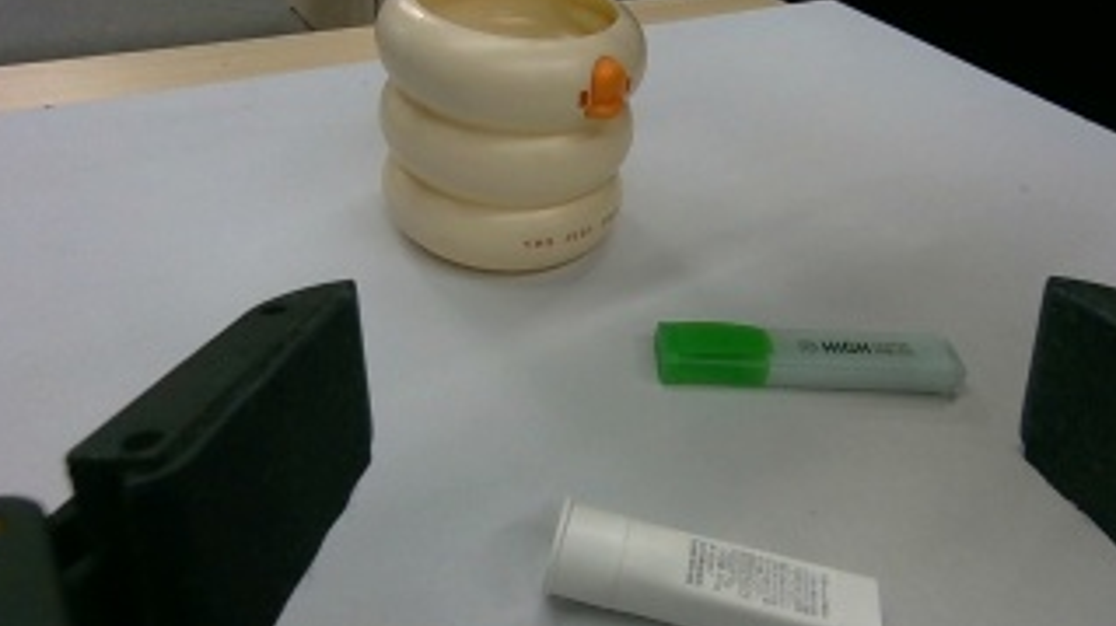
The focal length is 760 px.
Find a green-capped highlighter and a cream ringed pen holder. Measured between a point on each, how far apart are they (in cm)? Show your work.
Green-capped highlighter: at (711, 354), depth ≈ 27.7 cm
Cream ringed pen holder: at (509, 43), depth ≈ 25.7 cm
Difference in the image plane ≈ 12.9 cm
Depth difference = 27.7 - 25.7 = 2.0 cm
Distance = √(difference in the image plane² + depth difference²) = √(12.9² + 2.0²) = 13.1 cm
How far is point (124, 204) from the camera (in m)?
0.31
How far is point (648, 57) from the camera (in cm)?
52.7
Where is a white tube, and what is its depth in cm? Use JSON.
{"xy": [767, 599], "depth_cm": 19.5}
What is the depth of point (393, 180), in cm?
30.7
